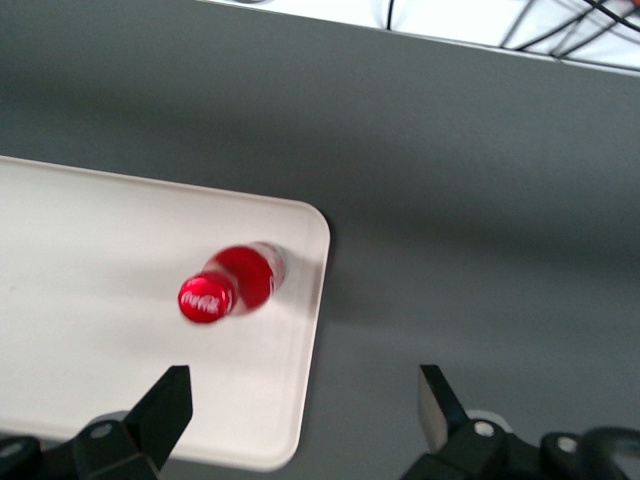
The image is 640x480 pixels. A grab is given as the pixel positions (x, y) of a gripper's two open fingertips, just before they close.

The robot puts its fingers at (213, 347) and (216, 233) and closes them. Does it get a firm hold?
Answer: Yes

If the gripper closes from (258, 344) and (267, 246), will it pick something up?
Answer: No

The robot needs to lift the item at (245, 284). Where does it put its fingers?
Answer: [[204, 248], [255, 322]]

